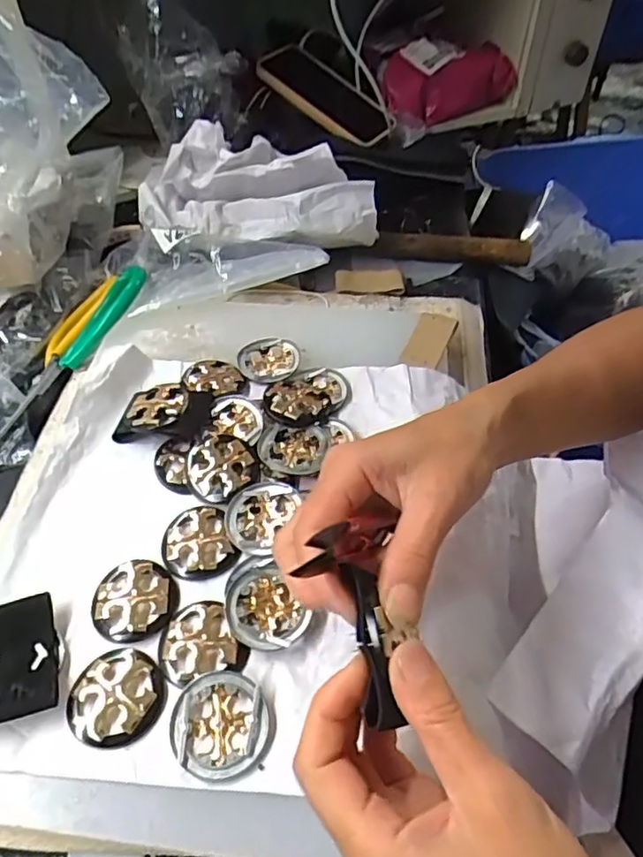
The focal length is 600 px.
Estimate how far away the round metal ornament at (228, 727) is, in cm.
27.9
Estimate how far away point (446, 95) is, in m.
0.711
